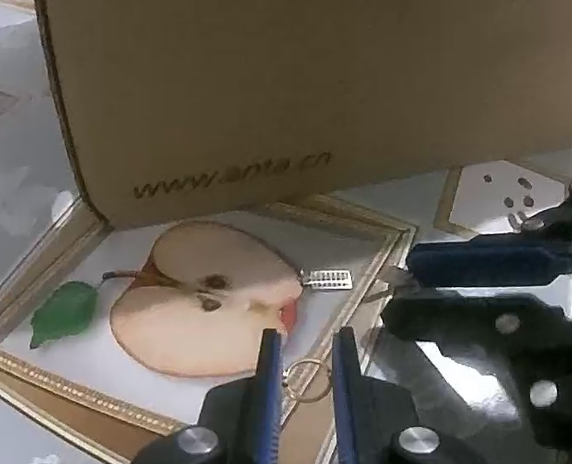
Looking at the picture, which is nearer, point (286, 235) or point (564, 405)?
point (564, 405)

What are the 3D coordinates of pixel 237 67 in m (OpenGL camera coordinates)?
(-0.015, 0.051, -0.151)

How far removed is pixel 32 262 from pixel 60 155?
0.06 m

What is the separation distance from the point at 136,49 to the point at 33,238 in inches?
3.80

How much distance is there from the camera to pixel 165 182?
181 millimetres

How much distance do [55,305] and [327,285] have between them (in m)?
0.10

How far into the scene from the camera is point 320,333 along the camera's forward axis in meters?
0.17

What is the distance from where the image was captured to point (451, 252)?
0.563ft

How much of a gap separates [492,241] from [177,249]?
0.12m

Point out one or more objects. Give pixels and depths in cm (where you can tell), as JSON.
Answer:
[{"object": "thin ring", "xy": [307, 381]}, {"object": "box", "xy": [347, 92], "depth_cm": 17.3}]

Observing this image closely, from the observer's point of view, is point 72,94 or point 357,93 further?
point 357,93

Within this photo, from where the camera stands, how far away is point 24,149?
0.22m

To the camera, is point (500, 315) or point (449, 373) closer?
point (500, 315)

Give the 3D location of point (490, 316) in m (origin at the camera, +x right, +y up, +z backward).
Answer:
(0.059, -0.025, -0.139)

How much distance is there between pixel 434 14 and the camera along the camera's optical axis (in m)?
0.15

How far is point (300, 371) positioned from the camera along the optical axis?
6.46 inches

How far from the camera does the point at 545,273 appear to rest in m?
0.15

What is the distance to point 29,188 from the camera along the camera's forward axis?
0.20m
